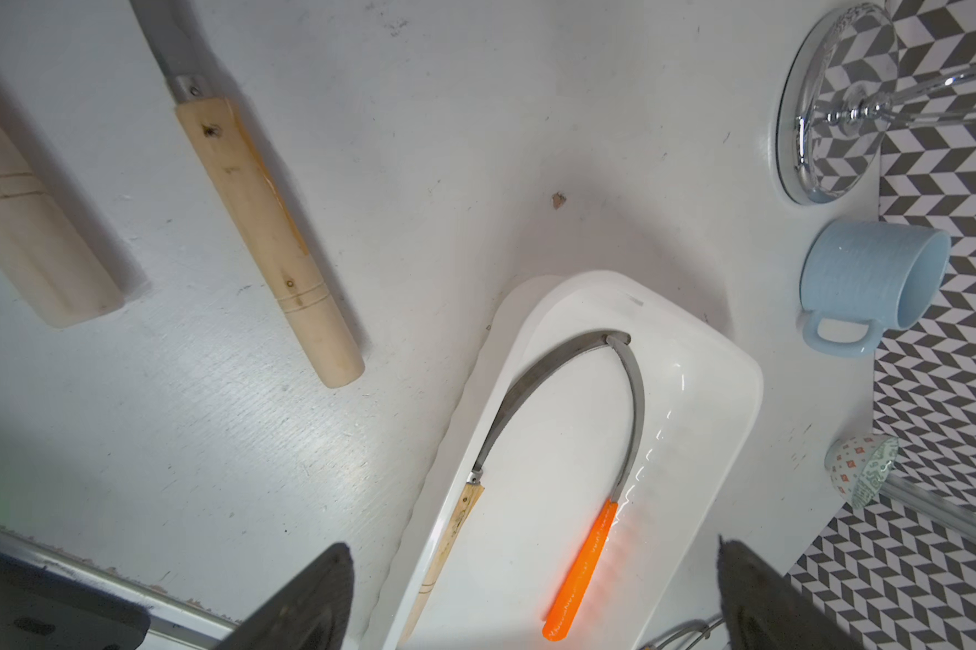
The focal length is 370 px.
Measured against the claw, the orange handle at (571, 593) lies right.
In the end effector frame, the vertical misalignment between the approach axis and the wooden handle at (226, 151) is 8.5cm up.
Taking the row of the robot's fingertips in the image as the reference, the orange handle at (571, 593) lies below it.
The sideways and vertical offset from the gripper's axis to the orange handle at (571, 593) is 5.6cm right and 30.0cm down.
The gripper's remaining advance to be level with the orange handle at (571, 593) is 17.0cm.
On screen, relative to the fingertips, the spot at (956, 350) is higher.
